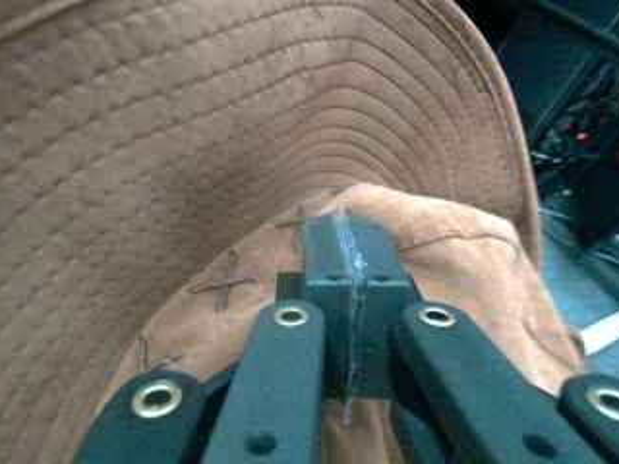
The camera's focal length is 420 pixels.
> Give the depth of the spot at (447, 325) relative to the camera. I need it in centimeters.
Roughly 7.1 centimeters.
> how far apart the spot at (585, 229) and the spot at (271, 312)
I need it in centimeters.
Roughly 180.6 centimeters.
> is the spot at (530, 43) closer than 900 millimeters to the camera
No.
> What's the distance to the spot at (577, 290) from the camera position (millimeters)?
Roughly 1563 millimeters.
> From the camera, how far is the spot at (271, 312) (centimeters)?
Roughly 7.5 centimeters.
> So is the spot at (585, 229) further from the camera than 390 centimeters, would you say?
No.
